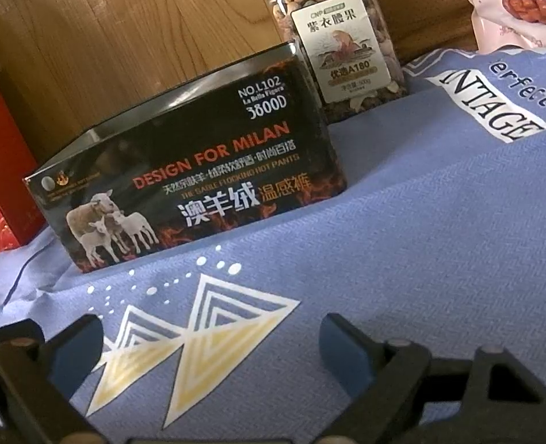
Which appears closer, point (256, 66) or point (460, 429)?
point (460, 429)

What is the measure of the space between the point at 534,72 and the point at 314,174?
0.652 ft

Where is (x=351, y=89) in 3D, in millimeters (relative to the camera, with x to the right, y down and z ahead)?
(70, -113, 357)

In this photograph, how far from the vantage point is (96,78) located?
0.446m

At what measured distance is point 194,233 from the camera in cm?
26.8

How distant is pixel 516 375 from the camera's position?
0.077 m

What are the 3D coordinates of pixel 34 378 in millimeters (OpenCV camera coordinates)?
(-44, 30, 69)

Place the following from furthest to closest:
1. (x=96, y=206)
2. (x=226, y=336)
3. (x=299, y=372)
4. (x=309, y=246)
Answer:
(x=96, y=206) > (x=309, y=246) > (x=226, y=336) > (x=299, y=372)

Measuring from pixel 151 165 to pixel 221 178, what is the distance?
43 millimetres

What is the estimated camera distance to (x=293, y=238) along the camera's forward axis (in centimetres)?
22.4

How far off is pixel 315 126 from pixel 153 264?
12.3cm

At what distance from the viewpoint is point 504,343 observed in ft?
0.421

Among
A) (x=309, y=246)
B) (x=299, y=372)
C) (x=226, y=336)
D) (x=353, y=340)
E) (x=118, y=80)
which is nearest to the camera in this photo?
(x=353, y=340)

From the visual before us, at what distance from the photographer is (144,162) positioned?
0.807 feet

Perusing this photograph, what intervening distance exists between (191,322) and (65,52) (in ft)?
1.271

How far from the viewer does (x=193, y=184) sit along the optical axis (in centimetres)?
25.1

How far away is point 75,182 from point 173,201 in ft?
0.218

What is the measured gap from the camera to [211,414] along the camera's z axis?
5.91 inches

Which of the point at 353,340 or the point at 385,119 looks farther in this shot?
the point at 385,119

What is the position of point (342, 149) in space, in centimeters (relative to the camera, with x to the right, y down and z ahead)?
(5.0, -5.1, 30.3)

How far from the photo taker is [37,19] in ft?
1.322

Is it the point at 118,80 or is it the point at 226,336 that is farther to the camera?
the point at 118,80

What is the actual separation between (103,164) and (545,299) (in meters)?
0.243
